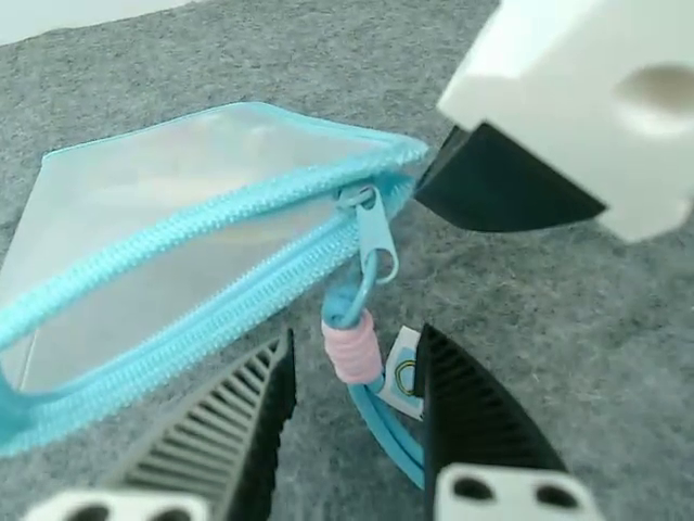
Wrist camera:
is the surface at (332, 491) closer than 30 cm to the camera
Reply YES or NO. YES
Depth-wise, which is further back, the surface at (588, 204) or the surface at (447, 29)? the surface at (447, 29)
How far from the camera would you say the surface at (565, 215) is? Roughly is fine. about 8 cm
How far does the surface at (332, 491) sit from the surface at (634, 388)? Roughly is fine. about 12 cm
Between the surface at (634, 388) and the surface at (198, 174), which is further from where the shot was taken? the surface at (198, 174)
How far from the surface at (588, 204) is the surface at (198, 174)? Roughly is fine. about 22 cm
